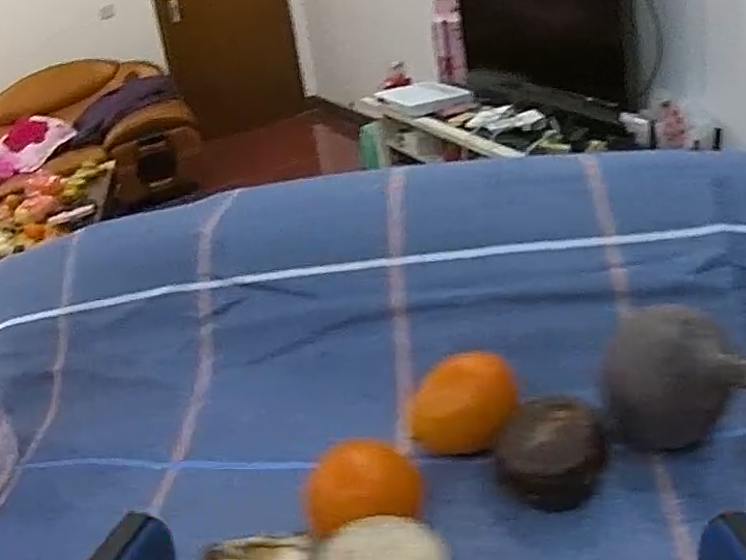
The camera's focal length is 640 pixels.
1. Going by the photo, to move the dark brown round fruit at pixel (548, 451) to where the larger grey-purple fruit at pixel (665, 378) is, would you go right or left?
Right.
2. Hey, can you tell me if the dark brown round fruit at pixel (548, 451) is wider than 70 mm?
No.
